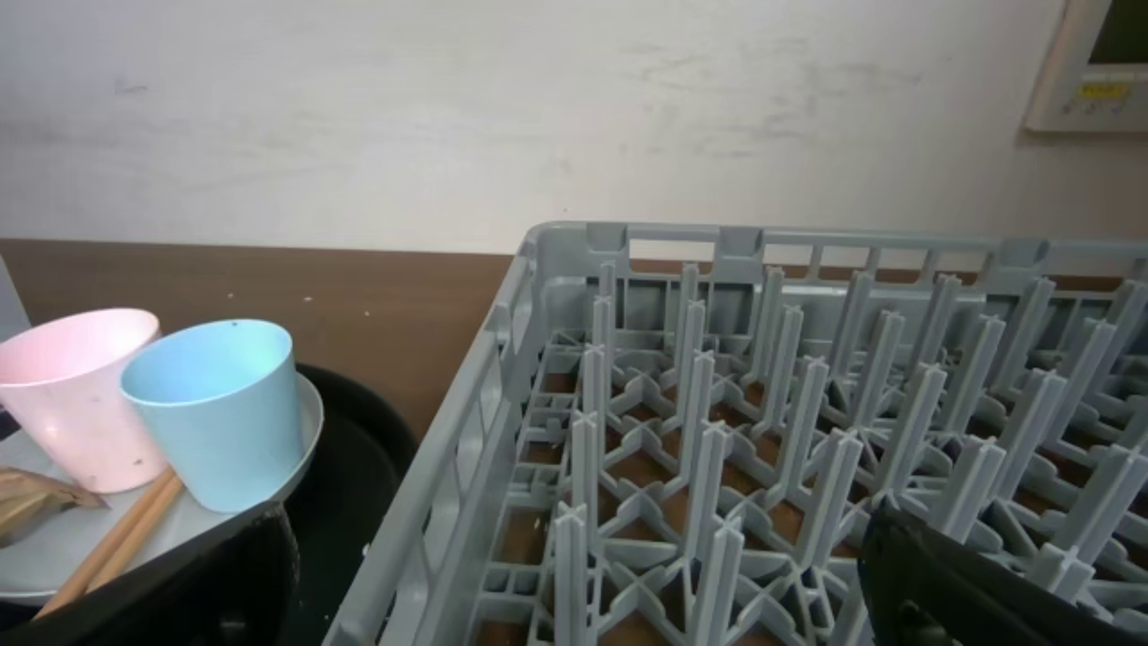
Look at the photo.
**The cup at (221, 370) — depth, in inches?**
Roughly 12.0 in.

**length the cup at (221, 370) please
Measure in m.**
Around 0.100 m, longest side.

